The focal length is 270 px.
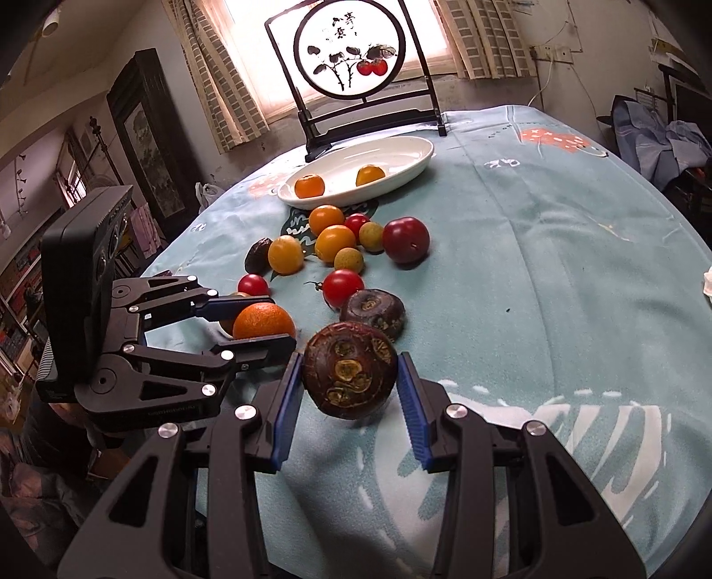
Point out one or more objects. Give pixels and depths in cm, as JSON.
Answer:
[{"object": "dark wrinkly fruit", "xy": [349, 377], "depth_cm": 10.7}]

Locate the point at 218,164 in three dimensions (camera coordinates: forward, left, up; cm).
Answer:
(150.3, 88.1, 83.1)

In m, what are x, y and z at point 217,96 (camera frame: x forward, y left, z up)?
(0.986, 0.672, 0.969)

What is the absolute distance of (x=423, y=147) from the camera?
0.386 meters

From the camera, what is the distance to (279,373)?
7.00 inches

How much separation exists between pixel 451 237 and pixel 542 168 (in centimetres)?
18.6

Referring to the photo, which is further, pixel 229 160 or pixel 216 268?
pixel 229 160

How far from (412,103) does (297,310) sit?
1.212 meters

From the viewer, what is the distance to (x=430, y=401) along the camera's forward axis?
8.5cm

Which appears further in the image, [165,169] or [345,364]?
[165,169]

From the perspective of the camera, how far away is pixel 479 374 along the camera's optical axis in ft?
0.429

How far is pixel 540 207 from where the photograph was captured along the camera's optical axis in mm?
213

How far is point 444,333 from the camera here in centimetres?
15.9

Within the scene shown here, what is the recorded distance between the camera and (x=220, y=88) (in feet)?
3.346

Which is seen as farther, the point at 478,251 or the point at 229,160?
the point at 229,160

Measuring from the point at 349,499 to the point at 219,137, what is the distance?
1.578 meters

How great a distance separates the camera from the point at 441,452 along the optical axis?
64 mm

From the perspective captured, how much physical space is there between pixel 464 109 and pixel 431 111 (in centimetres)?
64.0
